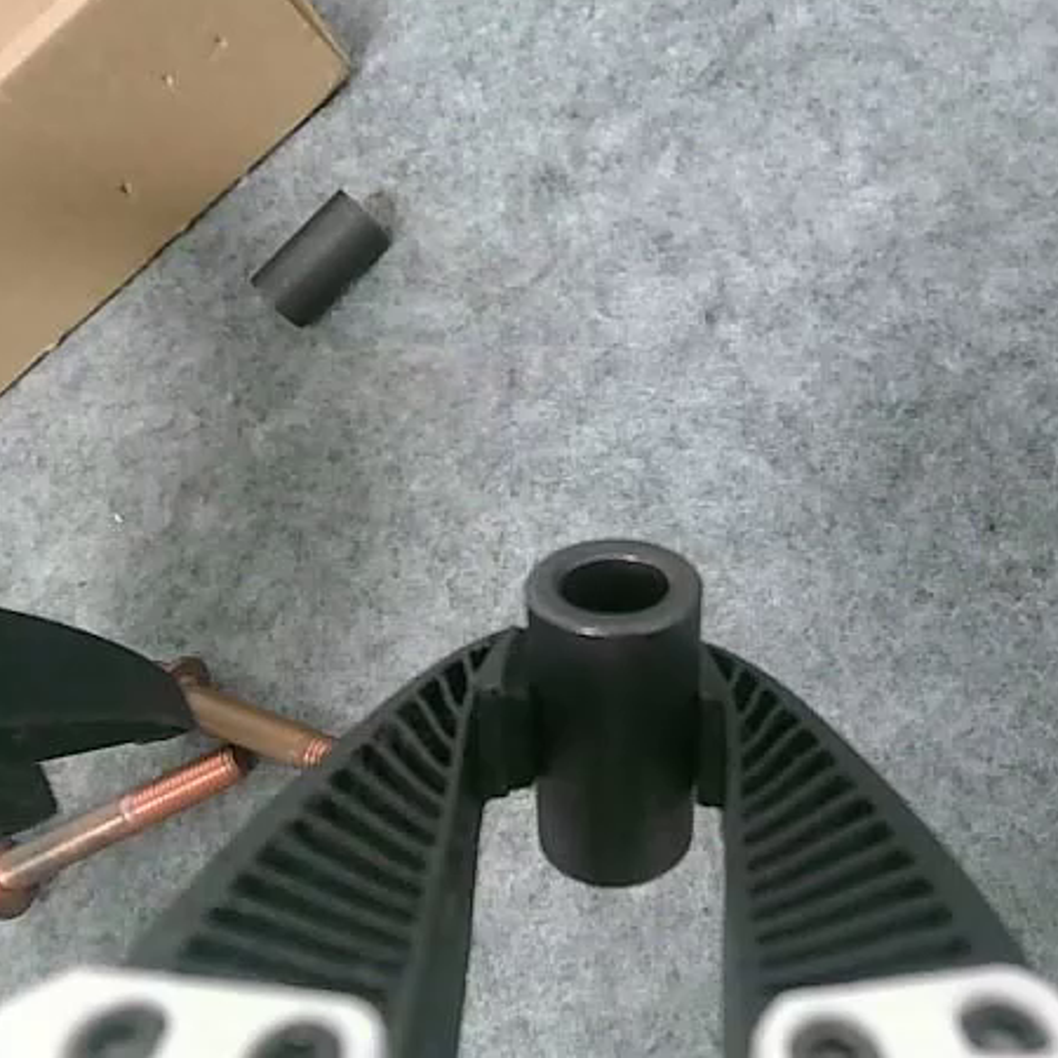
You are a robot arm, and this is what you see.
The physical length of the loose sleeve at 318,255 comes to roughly 1.4 inches.
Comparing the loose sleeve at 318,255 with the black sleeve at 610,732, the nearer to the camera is the black sleeve.
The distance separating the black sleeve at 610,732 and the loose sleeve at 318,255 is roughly 7.9 inches.
